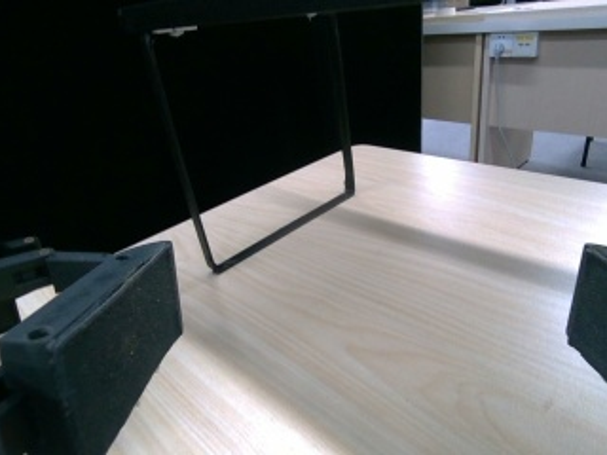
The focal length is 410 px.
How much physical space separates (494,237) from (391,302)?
0.132m

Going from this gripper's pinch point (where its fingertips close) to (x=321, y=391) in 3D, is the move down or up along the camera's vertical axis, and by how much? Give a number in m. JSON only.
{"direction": "down", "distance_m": 0.094}

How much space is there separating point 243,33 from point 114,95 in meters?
0.383

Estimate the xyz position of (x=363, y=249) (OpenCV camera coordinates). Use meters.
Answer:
(0.056, 0.021, 0.383)

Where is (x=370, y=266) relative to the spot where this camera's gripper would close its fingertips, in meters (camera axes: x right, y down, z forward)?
(0.042, 0.028, 0.248)

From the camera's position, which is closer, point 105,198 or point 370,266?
point 370,266

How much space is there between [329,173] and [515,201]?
9.49 inches

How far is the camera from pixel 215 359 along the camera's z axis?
28.8cm

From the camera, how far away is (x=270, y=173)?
1312mm

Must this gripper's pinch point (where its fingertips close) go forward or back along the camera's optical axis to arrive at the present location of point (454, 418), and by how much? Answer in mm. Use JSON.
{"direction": "forward", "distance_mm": 109}

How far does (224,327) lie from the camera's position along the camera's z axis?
315mm

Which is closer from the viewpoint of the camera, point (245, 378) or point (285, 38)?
point (245, 378)

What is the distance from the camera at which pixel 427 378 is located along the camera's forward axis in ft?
0.809

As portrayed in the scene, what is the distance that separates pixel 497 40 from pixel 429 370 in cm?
157.8

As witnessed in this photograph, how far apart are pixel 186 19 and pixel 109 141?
3.319 ft

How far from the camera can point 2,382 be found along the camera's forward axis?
60mm

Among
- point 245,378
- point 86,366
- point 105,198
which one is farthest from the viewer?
point 105,198

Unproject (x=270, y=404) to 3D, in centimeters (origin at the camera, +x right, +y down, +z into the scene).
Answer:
(-1.9, 10.6, 24.8)

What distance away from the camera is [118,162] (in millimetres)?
1172

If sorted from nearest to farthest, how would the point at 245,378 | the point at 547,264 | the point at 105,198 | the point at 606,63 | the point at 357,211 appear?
1. the point at 245,378
2. the point at 547,264
3. the point at 357,211
4. the point at 105,198
5. the point at 606,63

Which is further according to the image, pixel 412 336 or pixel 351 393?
pixel 412 336

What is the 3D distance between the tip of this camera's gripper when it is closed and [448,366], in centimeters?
17.8

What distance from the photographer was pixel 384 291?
327 mm

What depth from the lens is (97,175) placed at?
45.18 inches

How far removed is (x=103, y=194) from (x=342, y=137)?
0.915 m

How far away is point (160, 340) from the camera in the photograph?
0.280 feet

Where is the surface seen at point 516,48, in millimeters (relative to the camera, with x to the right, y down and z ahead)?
(771, -648, 1429)
